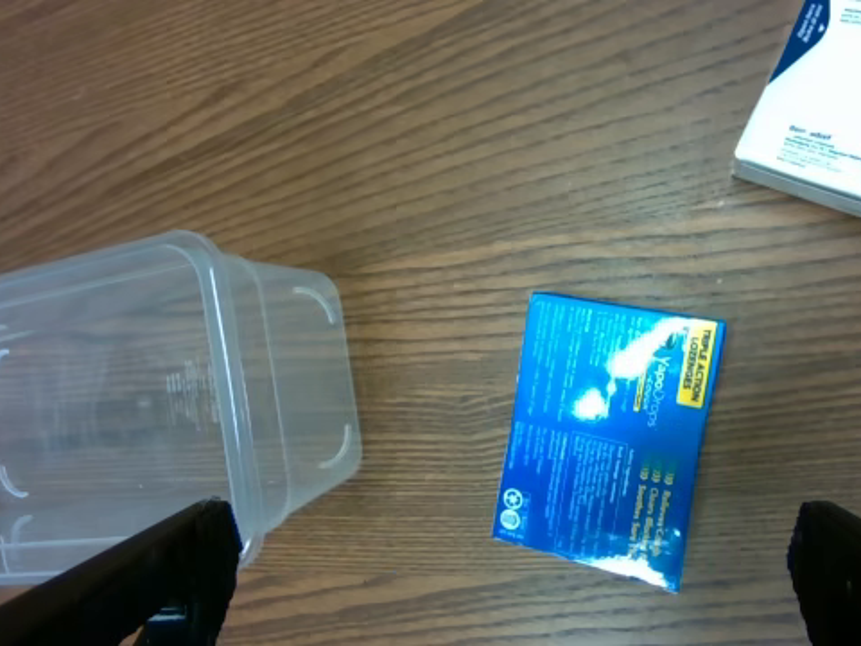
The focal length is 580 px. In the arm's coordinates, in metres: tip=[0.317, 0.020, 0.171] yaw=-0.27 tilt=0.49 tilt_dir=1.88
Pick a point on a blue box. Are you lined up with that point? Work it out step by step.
Blue box: at (616, 361)
Where the gripper would land: (612, 396)
Offset right in the picture ≈ 0.001 m
Offset up in the picture ≈ 0.015 m
Picture right, in the arm's axes = (cos(yaw), sin(yaw)) = (cos(-0.27), sin(-0.27)) = (0.964, -0.267)
Picture up, in the arm's axes = (-sin(yaw), cos(yaw)) = (0.267, 0.964)
Move = offset right × picture right + offset up × picture up = 0.001 × (0.964, -0.267) + 0.015 × (0.267, 0.964) = (0.005, 0.014) m
Goal = tip + move = (0.317, 0.020) + (0.005, 0.014) = (0.322, 0.034) m
Length of the move = √(0.005² + 0.014²) = 0.015 m
Lined up (within 0.02 m)? 0.015 < 0.02, so yes
